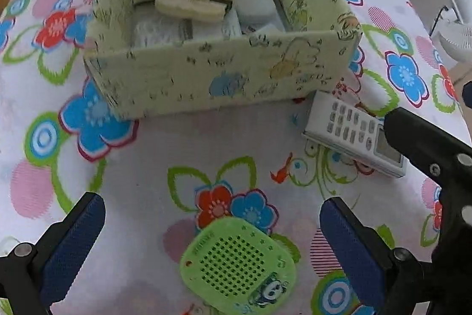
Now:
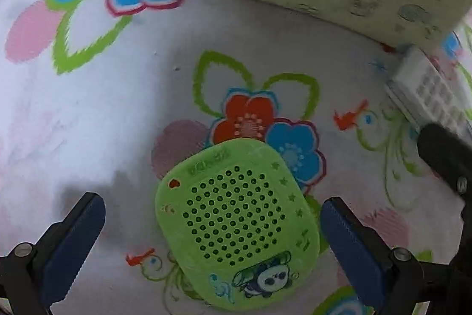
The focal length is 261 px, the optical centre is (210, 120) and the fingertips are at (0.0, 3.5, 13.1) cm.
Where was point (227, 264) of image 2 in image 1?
[241, 294]
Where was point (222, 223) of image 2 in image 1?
[227, 273]
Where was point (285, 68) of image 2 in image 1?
[226, 159]
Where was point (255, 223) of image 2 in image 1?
[246, 265]
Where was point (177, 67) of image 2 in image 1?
[155, 189]
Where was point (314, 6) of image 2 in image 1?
[231, 102]
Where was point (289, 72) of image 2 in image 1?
[230, 161]
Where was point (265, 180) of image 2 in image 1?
[241, 238]
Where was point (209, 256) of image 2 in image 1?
[228, 294]
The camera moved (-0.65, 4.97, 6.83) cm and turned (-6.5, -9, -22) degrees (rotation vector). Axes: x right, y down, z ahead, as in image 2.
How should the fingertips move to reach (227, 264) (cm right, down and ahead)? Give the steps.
In image 1: (241, 294)
Lens distortion: too large to triangulate
Depth ≈ 11.7 cm
Right of the camera ≈ 0.9 cm
Down from the camera ≈ 7.2 cm
Offset = (right, down, depth) - fingertips = (0.9, 7.2, 11.7) - (0.0, 3.5, 13.1) = (0.9, 3.7, -1.4) cm
Would the fingertips close on that exact spot? no
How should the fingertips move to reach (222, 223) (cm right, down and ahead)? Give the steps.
In image 1: (227, 273)
Lens distortion: too large to triangulate
Depth ≈ 12.3 cm
Right of the camera ≈ 0.6 cm
Down from the camera ≈ 5.1 cm
Offset = (right, down, depth) - fingertips = (0.6, 5.1, 12.3) - (0.0, 3.5, 13.1) = (0.6, 1.6, -0.8) cm
Would the fingertips close on that exact spot? maybe
